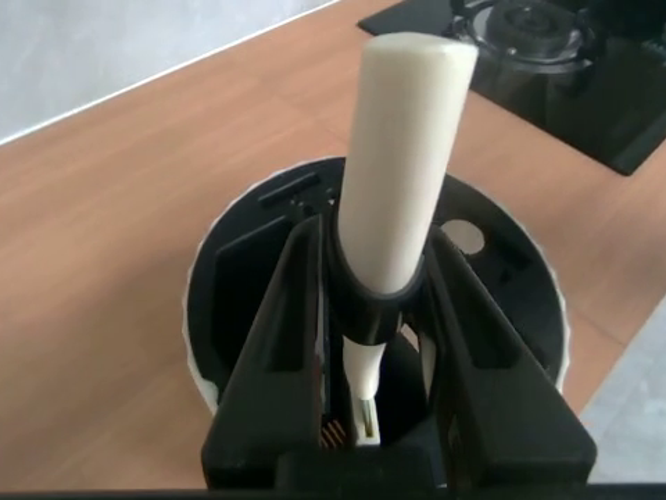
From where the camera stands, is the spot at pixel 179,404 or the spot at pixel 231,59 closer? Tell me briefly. Should be the spot at pixel 179,404.
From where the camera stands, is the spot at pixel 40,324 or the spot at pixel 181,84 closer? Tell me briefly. Should be the spot at pixel 40,324.
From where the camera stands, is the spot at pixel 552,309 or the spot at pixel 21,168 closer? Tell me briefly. Should be the spot at pixel 552,309.
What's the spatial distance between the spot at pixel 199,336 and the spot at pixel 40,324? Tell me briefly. Around 0.291 meters, point to point.
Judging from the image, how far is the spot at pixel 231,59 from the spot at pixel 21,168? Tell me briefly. Roughly 0.298 meters in a straight line.
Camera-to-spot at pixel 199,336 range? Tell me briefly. Maybe 0.155 meters.
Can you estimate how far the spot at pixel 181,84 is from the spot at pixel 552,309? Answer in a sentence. My estimate is 0.546 meters.
